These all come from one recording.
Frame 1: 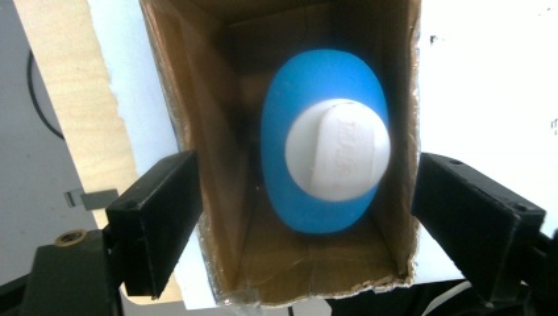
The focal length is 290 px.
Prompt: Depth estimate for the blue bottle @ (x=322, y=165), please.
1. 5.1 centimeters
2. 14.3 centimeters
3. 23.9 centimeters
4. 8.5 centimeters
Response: 4.

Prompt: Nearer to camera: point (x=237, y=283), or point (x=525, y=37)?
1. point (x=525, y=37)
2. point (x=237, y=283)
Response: 2.

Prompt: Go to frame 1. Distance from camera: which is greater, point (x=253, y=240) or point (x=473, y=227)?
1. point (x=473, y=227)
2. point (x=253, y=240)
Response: 2.

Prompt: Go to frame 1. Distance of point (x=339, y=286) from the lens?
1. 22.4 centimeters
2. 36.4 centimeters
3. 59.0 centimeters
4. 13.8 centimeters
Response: 4.

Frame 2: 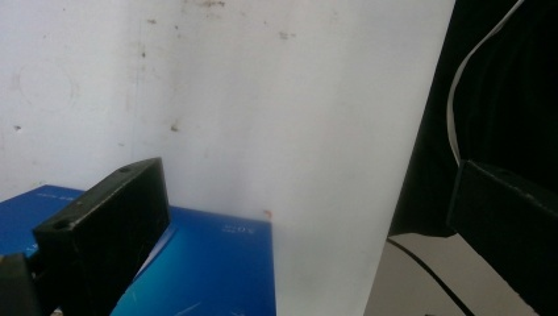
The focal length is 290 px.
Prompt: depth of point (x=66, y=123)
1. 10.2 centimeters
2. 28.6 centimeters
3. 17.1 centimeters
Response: 2.

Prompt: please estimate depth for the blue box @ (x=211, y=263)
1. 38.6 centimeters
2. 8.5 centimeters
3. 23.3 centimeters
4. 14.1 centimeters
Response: 3.

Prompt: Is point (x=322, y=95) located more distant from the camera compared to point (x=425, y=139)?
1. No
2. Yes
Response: 1.

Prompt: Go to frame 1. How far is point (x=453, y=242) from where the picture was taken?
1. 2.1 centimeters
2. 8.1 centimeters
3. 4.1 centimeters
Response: 2.

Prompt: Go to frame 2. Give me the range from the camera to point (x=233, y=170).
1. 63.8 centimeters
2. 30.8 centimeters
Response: 2.

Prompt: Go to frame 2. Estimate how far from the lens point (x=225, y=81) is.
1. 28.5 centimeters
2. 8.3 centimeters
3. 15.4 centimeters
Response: 1.

